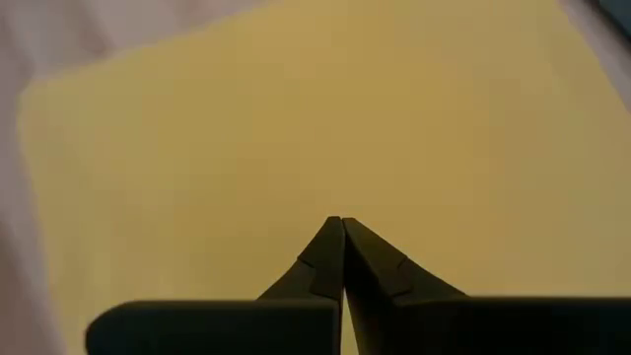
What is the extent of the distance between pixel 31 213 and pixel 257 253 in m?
0.123

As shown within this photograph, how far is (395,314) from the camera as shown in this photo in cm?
5.8

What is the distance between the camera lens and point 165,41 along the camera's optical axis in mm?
187

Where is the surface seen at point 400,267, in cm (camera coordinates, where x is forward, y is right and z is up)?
(7.1, 1.9, -1.9)

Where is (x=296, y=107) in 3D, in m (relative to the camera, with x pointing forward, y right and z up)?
(0.178, -0.010, 0.040)

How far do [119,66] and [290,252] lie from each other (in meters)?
0.145

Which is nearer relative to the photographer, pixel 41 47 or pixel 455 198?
pixel 455 198

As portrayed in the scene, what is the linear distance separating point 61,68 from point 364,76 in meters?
0.175

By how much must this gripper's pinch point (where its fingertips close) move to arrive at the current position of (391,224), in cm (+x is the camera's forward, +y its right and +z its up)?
(5.6, 2.9, -0.4)

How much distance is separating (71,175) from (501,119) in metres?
0.236

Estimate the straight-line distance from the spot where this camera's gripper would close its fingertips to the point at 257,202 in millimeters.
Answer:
72

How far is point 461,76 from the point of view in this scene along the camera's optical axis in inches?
7.07

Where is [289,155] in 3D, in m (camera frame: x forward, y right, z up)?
(0.173, -0.013, 0.013)

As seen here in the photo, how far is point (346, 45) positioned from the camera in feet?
0.605

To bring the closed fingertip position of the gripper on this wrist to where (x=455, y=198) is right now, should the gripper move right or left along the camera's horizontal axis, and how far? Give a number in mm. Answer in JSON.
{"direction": "right", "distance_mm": 63}

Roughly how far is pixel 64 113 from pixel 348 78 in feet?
0.529

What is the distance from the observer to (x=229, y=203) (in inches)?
6.63

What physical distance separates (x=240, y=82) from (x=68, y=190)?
0.358ft

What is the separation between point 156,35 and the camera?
7.40 inches

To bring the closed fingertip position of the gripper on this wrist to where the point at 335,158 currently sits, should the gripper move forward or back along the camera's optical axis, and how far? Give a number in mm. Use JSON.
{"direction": "forward", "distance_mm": 63}

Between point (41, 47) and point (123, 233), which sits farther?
point (41, 47)

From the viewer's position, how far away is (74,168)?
0.173m

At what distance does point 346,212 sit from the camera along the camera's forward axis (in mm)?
167

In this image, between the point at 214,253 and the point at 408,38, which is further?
the point at 408,38

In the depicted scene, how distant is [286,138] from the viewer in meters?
0.175
